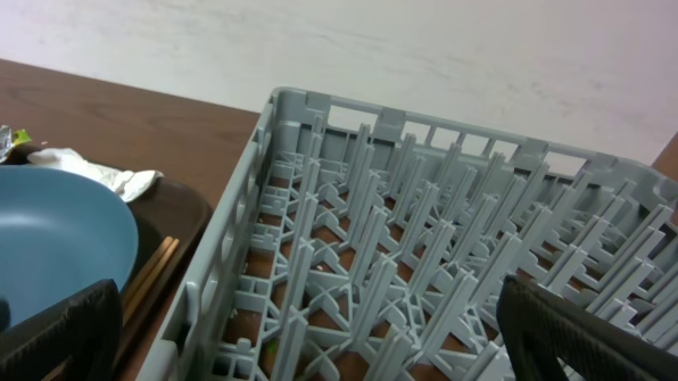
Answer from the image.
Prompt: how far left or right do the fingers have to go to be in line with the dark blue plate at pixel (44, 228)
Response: Left 21.8 cm.

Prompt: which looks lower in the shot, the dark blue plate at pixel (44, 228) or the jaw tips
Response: The jaw tips.

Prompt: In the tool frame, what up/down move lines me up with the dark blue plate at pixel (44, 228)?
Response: Down 9.3 cm.

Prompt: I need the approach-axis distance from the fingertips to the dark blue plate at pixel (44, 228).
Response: 18.0 cm.

